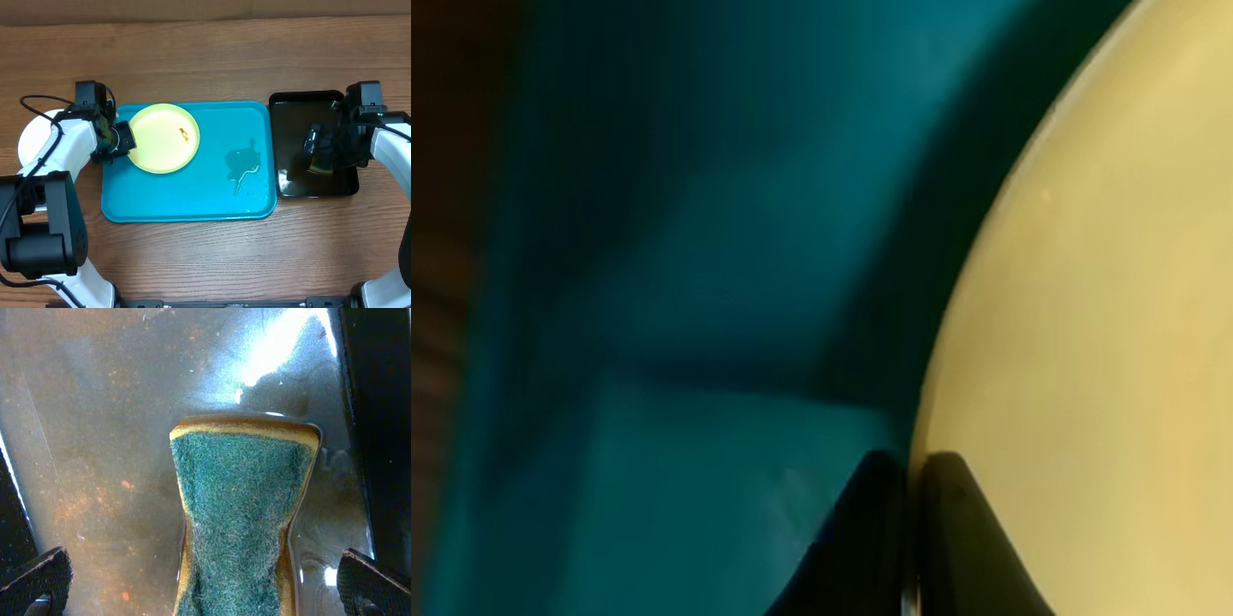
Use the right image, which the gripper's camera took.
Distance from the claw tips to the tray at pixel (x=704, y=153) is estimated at 50mm.
